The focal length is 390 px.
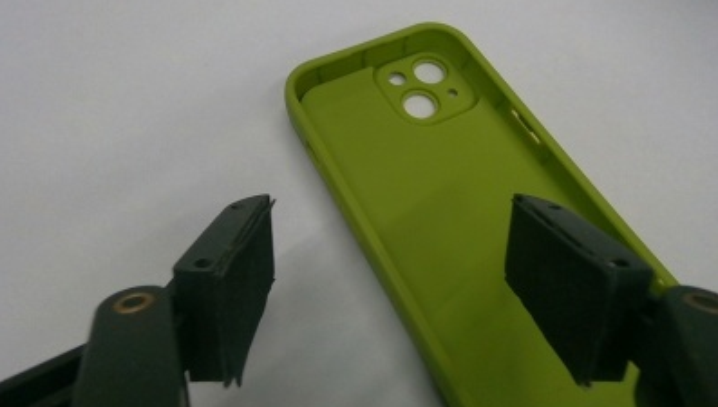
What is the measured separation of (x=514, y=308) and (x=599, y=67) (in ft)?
0.38

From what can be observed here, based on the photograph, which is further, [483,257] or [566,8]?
[566,8]

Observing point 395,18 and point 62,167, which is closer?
point 62,167

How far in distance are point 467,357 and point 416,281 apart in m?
0.03

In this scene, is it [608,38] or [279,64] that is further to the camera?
[608,38]

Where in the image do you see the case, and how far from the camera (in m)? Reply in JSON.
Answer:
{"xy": [438, 227], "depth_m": 0.130}

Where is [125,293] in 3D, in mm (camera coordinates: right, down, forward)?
(-39, 15, 64)

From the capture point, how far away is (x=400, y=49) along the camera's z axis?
0.513 ft

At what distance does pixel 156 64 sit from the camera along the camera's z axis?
0.497 ft

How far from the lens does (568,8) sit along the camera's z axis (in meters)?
0.18

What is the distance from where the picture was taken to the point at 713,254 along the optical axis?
0.14 metres

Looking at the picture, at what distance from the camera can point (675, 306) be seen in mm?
61

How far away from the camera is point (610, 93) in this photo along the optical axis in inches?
6.41

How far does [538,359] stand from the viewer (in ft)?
0.38

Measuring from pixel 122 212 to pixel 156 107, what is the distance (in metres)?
0.04

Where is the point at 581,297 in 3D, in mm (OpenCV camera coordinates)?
(41, 17, 72)

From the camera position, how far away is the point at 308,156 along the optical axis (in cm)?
13.9

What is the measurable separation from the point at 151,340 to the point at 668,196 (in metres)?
0.17
